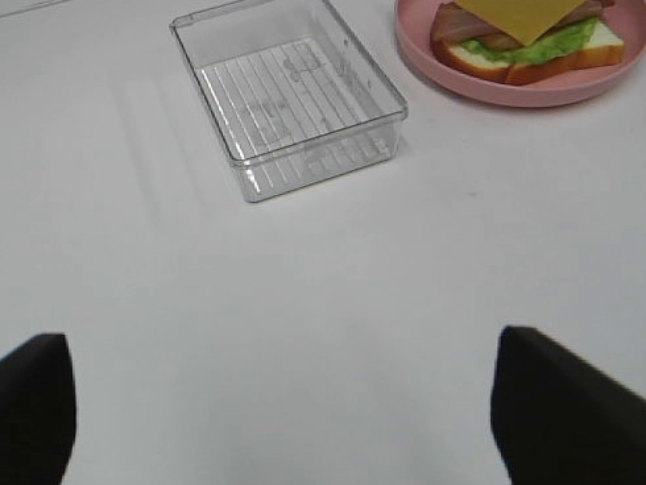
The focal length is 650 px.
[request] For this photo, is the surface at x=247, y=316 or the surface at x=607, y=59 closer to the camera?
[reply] The surface at x=247, y=316.
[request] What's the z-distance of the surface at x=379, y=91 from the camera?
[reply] 19.4 inches.
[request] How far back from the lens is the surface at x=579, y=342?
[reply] 15.8 inches.
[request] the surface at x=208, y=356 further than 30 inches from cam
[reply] No.
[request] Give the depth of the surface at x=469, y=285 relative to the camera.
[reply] 16.8 inches.
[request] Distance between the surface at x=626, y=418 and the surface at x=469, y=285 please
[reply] 13.4 inches.
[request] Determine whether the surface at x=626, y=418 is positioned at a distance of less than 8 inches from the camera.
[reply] Yes.
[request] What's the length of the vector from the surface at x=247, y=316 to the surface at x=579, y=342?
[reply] 7.8 inches.
